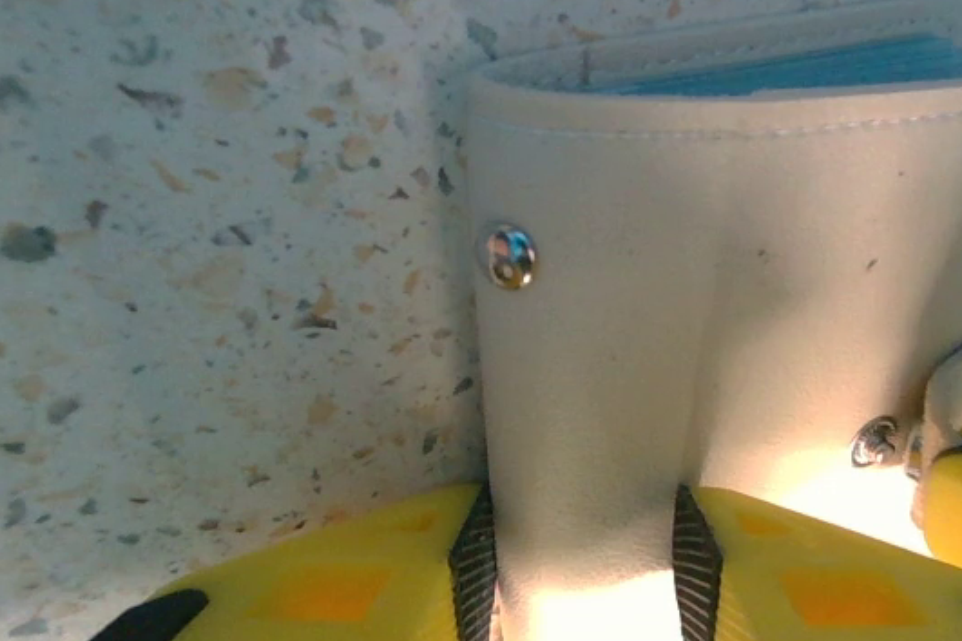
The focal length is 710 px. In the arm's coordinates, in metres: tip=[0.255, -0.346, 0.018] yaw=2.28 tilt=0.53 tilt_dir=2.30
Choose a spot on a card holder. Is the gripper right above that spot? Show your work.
Card holder: at (758, 279)
Going straight down, the gripper lands at: (585, 520)
Gap right in the picture: about 0.015 m
Gap up in the picture: about 0.037 m
Picture right, in the arm's axes = (cos(yaw), sin(yaw)) = (cos(2.28), sin(2.28)) = (-0.651, 0.759)
Picture up, in the arm's axes = (-sin(yaw), cos(yaw)) = (-0.759, -0.651)
Move = gap right * picture right + gap up * picture up = 0.015 * (-0.651, 0.759) + 0.037 * (-0.759, -0.651) = (-0.038, -0.013) m
Target = tip + move = (0.255, -0.346) + (-0.038, -0.013) = (0.217, -0.359) m
Distance to move = sqrt((-0.038)^2 + (-0.013)^2) = 0.040 m
Lined up (within 0.02 m)? 0.040 >= 0.02, so no
